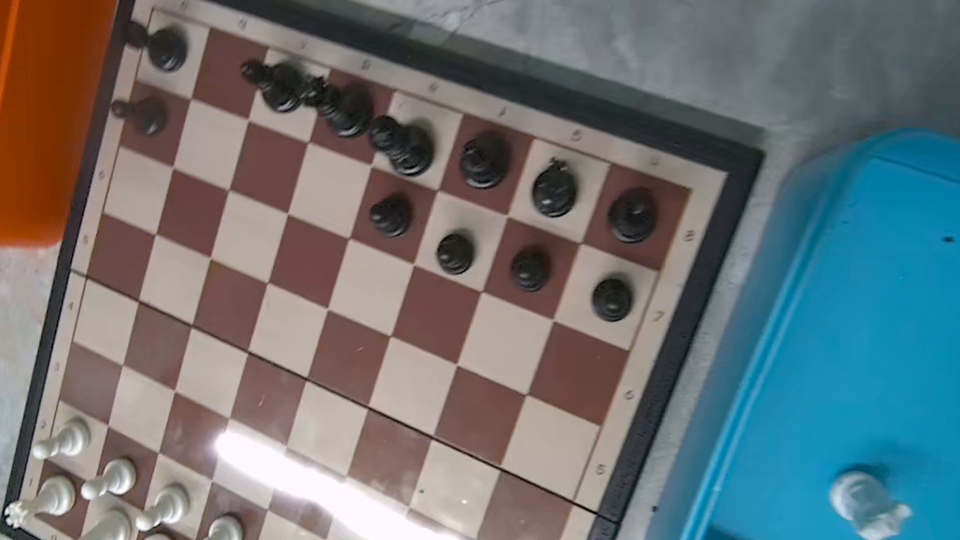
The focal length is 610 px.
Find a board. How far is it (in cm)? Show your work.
Pixel: (413, 417)
Edges: (53, 298), (631, 491)
Span in pixels = sqrt((631 - 53)**2 + (491 - 298)**2) = 609 px
True span ~ 28.4 cm
Distance from the camera = focal length * true span / span in pixels = 610 * 28.4 / 609 = 28.4 cm
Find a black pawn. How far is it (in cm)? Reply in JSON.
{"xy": [612, 296], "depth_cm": 23.4}
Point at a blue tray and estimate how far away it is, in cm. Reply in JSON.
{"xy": [957, 273], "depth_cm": 22.4}
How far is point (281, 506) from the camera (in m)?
0.28
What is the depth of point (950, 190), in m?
0.22
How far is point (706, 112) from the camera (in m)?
0.24
